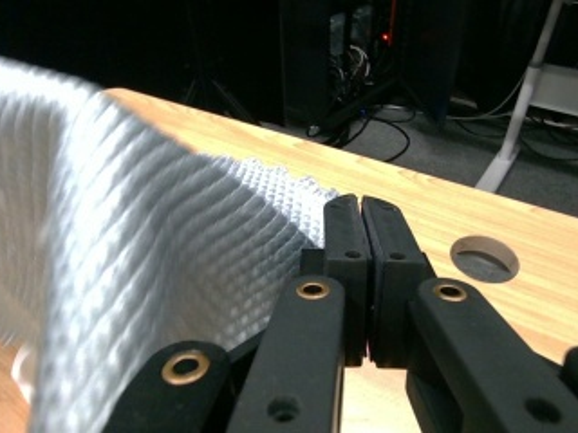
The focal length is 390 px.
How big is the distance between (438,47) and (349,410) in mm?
1482

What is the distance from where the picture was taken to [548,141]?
5.072 feet

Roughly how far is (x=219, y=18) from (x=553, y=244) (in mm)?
1392

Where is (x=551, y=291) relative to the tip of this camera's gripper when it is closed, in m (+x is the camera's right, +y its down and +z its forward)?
(0.162, 0.045, 0.143)

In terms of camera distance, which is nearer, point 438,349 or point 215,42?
point 438,349

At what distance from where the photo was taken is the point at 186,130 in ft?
1.556

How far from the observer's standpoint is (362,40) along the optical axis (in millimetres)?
1719

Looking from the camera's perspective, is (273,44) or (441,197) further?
(273,44)

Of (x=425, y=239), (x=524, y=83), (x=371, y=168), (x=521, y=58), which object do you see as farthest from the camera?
(x=521, y=58)

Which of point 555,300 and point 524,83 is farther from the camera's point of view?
point 524,83

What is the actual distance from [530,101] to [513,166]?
260mm

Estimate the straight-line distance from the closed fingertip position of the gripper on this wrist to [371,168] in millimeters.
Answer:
286

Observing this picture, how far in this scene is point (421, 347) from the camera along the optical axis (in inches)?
2.79

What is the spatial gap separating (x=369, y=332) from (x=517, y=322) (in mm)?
208

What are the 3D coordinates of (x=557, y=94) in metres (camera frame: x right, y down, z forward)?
(0.899, -0.410, 1.229)

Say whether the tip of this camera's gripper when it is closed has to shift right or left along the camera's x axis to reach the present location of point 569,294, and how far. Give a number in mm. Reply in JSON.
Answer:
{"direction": "right", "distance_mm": 173}

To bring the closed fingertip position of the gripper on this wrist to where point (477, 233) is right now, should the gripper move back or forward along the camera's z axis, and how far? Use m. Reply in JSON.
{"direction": "forward", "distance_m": 0.192}

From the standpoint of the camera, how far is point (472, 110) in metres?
1.776

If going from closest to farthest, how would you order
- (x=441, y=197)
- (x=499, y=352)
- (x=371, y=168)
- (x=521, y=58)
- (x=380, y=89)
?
(x=499, y=352)
(x=441, y=197)
(x=371, y=168)
(x=521, y=58)
(x=380, y=89)

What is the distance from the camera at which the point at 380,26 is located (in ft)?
5.754

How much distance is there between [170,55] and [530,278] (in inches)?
56.68

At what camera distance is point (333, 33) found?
1.551m

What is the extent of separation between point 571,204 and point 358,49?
3.419 feet

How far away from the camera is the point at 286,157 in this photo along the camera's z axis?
41.2 cm

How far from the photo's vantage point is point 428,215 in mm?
325

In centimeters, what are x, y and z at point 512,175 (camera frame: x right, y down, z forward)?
(83.4, -15.2, 139.1)

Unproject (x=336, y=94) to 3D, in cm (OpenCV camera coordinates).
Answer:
(20.1, -50.5, 161.1)
